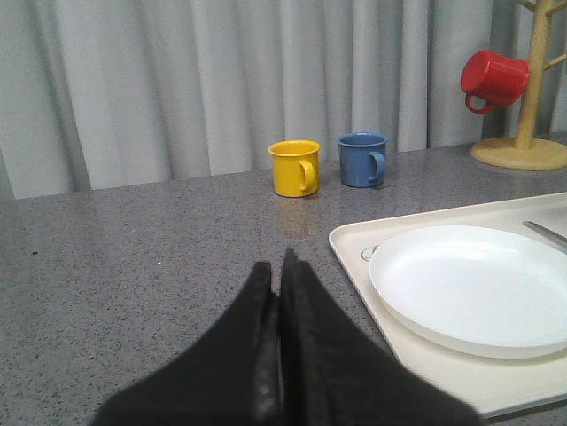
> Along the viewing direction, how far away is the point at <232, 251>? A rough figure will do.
20 inches
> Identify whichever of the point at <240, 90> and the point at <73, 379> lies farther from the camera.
The point at <240, 90>
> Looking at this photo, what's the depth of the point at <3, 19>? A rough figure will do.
25 inches
